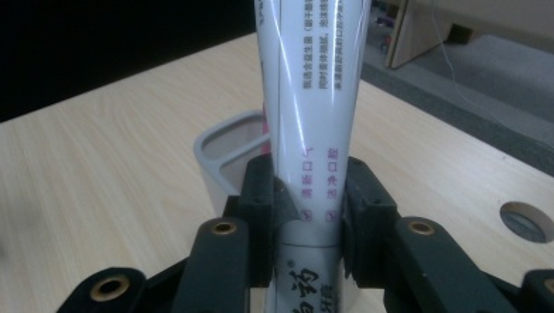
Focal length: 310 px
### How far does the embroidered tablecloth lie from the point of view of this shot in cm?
I don't see any embroidered tablecloth in this image.

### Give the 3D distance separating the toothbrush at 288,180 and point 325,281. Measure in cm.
I don't see any toothbrush in this image.

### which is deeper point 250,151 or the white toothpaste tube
point 250,151

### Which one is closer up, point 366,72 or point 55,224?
point 55,224

